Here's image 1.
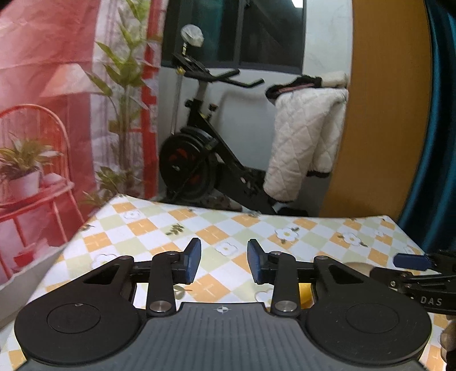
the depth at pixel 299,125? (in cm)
I'd say 77.5 cm.
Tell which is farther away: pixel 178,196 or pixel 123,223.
Probably pixel 178,196.
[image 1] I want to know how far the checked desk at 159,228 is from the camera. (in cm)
Somewhere near 45.2 cm.
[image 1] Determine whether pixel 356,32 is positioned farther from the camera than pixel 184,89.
nope
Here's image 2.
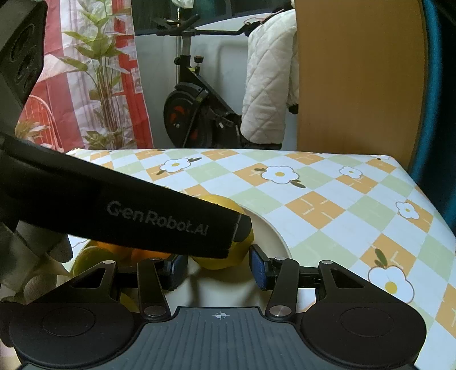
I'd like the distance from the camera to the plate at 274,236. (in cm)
The camera is 17.1 cm from the plate at 274,236.
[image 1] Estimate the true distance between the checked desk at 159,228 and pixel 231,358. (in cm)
Around 43.7 cm, point to point.
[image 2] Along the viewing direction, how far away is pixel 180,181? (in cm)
I'd estimate 31.8 cm.
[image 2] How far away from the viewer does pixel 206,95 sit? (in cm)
About 103.8 cm.
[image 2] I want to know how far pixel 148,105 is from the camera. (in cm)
134.6 cm, roughly.
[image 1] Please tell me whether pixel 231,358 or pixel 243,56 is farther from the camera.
Pixel 243,56 is further away.
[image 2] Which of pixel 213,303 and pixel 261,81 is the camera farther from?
It's pixel 261,81.
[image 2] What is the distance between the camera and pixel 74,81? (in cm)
Around 69.3 cm.
